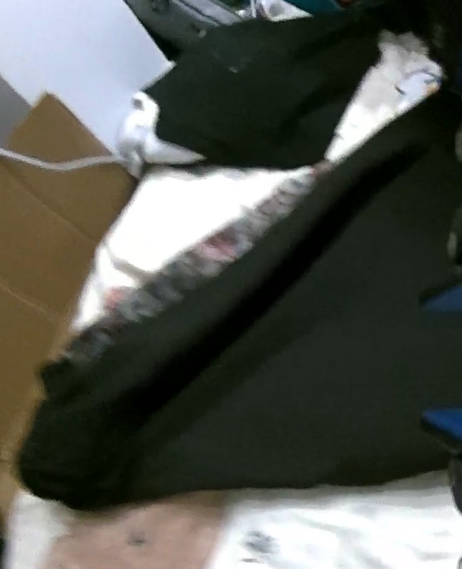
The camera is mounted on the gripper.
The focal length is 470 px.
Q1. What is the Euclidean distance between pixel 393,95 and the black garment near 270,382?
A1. 35.1 cm

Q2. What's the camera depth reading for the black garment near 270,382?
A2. 34.7 cm

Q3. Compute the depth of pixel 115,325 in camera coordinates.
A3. 46.0 cm

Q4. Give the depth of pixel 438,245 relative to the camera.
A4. 34.3 cm

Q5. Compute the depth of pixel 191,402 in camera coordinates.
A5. 37.2 cm

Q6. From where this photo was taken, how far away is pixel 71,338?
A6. 46.8 cm

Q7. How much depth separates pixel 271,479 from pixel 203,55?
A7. 30.0 cm

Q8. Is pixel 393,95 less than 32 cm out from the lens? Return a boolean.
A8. false

